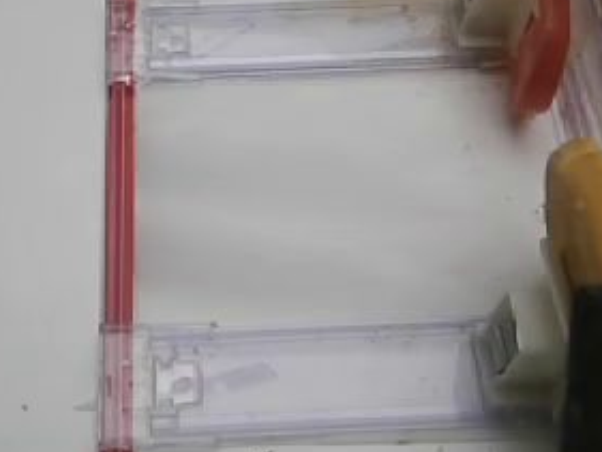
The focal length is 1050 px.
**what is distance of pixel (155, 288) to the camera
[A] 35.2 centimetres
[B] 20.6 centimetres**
[A]

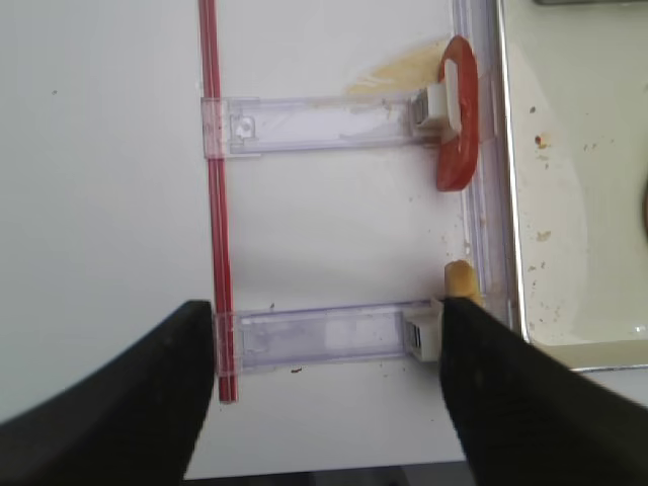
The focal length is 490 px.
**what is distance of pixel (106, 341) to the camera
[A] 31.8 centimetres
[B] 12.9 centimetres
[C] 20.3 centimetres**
[A]

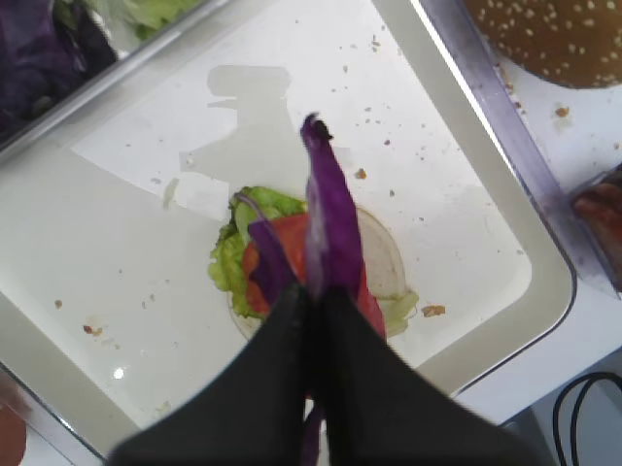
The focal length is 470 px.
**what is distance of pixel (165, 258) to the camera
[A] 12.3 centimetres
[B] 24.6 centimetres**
[B]

